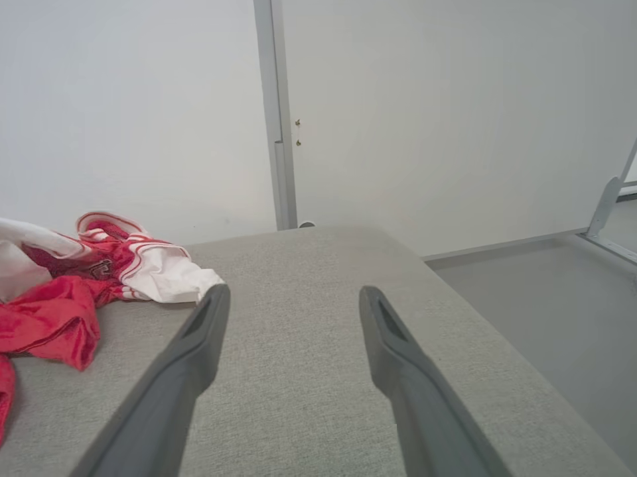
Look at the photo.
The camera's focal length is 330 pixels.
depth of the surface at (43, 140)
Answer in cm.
45.9 cm.
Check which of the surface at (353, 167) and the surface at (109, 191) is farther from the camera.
The surface at (353, 167).
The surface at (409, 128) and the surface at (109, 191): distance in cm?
58.7 cm.
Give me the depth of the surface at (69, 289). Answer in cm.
28.2 cm.
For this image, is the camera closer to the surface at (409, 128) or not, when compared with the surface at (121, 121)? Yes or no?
No.
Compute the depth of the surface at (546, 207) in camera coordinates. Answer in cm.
89.4 cm.
